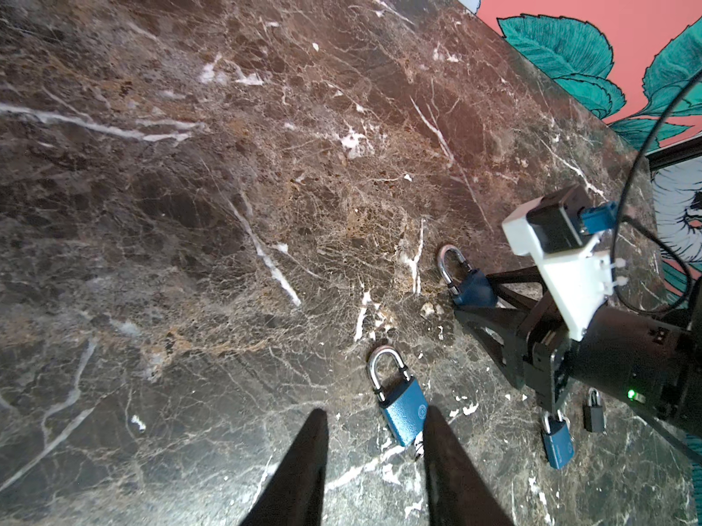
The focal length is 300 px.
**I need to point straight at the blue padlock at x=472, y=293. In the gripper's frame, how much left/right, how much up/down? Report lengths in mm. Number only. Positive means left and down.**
-105, 78

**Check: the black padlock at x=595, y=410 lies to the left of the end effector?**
Nope

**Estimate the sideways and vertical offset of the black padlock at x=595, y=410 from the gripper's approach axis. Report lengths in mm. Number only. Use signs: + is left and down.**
-291, 250

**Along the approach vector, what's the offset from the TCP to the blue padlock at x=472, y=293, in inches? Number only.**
7.3

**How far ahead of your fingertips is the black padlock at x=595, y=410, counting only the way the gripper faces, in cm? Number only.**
19.0

